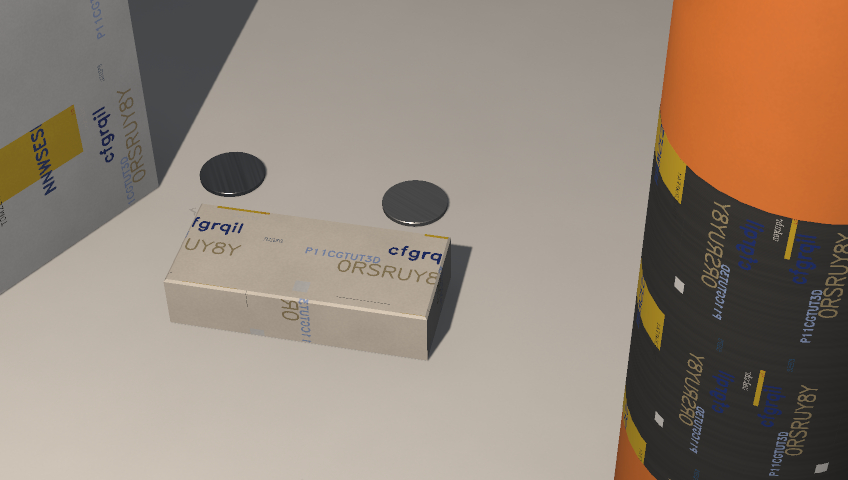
**Camera distance of the surface at [513, 83]? A rough figure will do.**
62 centimeters

**Can you tell how far the box near [310, 281] is from the camera? A rough figure will do.**
51 centimeters

**What depth does the camera see the coin near [415, 203] at? A rough figure will do.**
57 centimeters

**Where along the depth axis is the surface at [739, 451], counting from the camera? A rough figure will do.**
39 centimeters

**How far apart, point to point, are the box near [310, 281] and the coin near [415, 203]? A rough figure will do.**
7 centimeters

**Give the depth of the surface at [497, 212] relative to the camera. A rough figure will do.**
57 centimeters

**The surface at [778, 454] or the surface at [369, 272]: which one is farther away from the camera?**
the surface at [369, 272]

